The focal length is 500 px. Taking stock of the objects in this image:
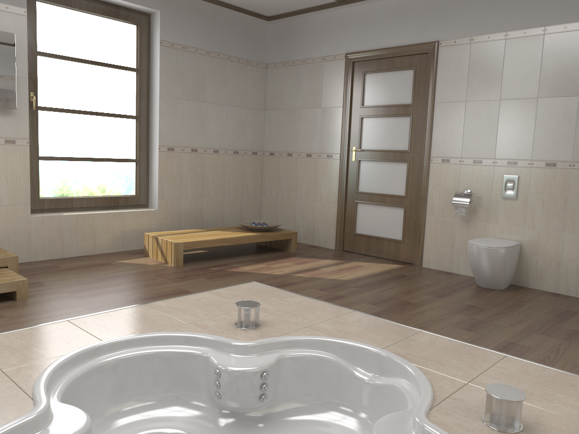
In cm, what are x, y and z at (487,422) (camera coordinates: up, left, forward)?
(-81, -78, 197)

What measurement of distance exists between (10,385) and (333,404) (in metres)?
1.57

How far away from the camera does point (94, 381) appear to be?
2477mm

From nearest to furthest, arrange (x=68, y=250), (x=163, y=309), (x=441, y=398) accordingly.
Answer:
1. (x=441, y=398)
2. (x=163, y=309)
3. (x=68, y=250)

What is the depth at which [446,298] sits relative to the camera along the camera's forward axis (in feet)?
12.4

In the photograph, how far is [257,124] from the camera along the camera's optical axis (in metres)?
6.18

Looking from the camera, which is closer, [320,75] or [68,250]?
[68,250]

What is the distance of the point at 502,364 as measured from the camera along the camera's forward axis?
2.56 m

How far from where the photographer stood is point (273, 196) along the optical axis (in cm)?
623

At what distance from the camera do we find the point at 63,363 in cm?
233

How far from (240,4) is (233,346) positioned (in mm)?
4011

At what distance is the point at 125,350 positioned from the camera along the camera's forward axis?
265 cm

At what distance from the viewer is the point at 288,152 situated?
602 cm

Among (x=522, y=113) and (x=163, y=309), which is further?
(x=522, y=113)

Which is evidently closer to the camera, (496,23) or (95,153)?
(496,23)

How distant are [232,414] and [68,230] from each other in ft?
9.18

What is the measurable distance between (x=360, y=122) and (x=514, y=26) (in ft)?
5.55

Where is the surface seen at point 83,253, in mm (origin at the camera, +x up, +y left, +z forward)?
(-345, 1948, 4741)

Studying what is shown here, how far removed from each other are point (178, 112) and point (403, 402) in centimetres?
398

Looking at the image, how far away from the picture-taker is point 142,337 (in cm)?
270

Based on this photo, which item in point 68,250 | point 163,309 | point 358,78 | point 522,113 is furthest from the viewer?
point 358,78

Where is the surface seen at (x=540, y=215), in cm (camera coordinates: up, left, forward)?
(2, -206, 413)

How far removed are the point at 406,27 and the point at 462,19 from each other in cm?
56
